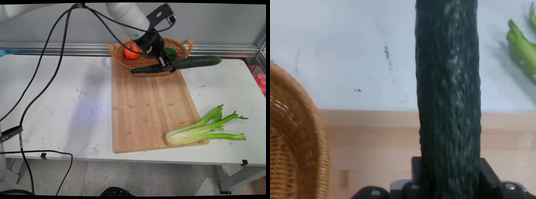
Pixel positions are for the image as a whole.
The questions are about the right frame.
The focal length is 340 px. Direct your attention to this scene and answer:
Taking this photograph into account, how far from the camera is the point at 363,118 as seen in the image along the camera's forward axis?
0.40 meters

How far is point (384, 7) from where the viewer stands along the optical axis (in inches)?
18.42

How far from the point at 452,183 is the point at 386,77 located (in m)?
0.29

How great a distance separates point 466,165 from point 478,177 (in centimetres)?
1.1

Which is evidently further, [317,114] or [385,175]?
[385,175]

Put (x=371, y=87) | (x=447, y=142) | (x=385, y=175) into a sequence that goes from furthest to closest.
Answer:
(x=371, y=87) > (x=385, y=175) > (x=447, y=142)

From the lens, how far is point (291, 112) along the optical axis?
346 millimetres

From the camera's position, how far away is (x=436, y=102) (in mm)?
148

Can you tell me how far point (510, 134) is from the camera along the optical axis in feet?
1.27

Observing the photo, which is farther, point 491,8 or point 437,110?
point 491,8

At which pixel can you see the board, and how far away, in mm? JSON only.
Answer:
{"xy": [368, 154], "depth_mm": 378}

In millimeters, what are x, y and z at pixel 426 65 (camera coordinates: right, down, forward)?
(10, -15, 150)

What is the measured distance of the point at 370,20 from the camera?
0.46 metres

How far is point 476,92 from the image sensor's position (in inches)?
6.04

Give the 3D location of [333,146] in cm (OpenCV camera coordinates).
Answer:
(-7.8, 5.3, 38.2)

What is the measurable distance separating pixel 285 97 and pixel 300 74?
0.09 metres

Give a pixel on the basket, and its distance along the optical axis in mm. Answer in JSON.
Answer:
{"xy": [272, 166], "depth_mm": 352}

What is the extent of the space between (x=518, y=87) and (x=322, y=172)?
255mm

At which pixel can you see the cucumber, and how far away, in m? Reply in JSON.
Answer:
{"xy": [448, 108], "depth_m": 0.146}

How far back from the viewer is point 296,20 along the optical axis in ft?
1.51
